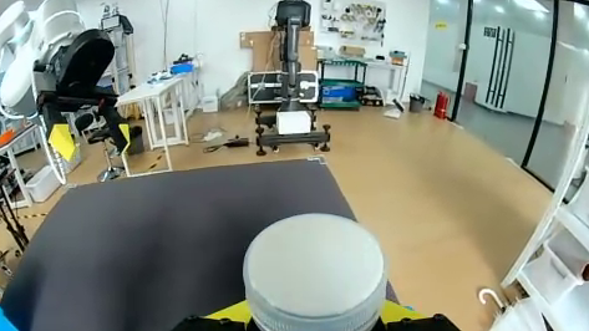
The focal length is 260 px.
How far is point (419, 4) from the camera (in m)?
3.376
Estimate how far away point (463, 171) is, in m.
2.335
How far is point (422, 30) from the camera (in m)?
3.691
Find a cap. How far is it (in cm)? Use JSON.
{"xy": [326, 285], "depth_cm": 6.7}
